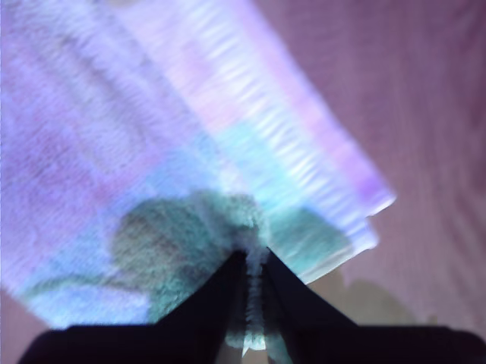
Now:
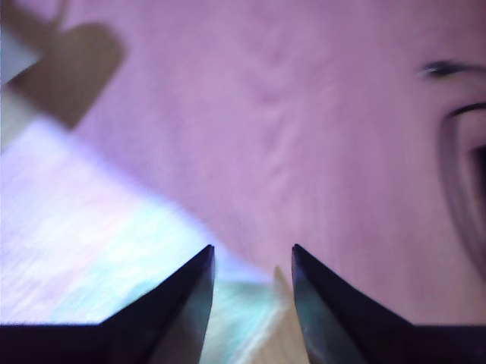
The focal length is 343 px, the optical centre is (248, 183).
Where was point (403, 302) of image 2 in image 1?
out of view
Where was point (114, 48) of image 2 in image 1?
out of view
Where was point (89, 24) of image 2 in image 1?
out of view
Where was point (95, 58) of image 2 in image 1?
out of view
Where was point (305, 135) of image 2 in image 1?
out of view
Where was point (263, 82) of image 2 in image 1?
out of view
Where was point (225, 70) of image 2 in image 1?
out of view
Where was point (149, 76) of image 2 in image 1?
out of view
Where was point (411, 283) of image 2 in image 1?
out of view
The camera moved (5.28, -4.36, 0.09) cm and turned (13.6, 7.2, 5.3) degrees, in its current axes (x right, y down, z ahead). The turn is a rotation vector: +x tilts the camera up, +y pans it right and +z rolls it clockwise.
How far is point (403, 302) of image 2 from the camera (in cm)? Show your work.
Match in image 1: out of view, so can't triangulate
Depth ≈ 22.0 cm
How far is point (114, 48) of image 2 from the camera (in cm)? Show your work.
Match in image 1: out of view, so can't triangulate
Depth ≈ 18.6 cm
